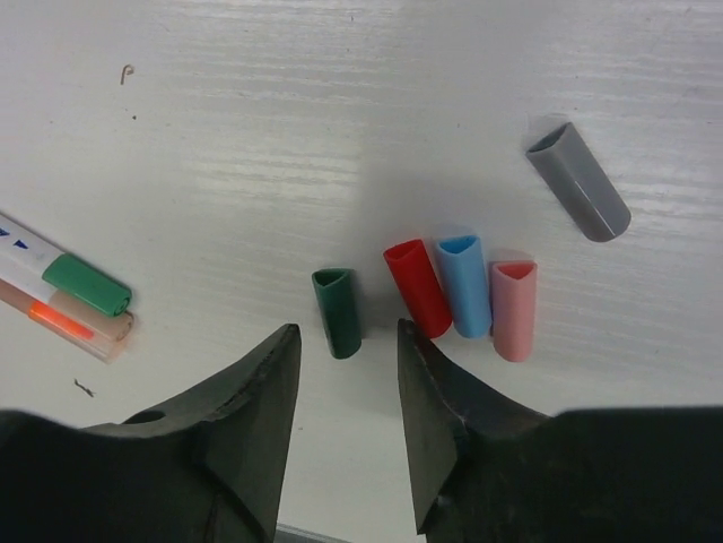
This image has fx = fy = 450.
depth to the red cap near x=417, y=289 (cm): 13.8
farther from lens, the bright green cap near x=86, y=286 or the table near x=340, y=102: bright green cap
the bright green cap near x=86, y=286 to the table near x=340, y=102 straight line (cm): 12.3
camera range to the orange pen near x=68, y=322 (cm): 18.2
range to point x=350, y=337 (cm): 15.5
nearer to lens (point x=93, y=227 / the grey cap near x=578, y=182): grey cap near x=578, y=182
